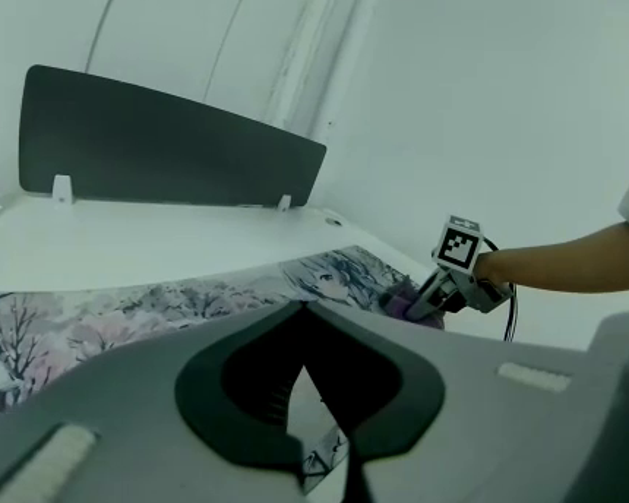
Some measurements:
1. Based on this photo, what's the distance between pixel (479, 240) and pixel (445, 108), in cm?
approx. 64.2 centimeters
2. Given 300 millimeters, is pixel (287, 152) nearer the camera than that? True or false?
false
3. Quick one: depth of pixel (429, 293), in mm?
approx. 368 millimeters
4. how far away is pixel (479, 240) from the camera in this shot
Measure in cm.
approx. 30.2 centimeters
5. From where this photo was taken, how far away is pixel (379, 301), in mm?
approx. 442 millimeters
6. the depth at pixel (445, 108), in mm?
approx. 635 millimeters
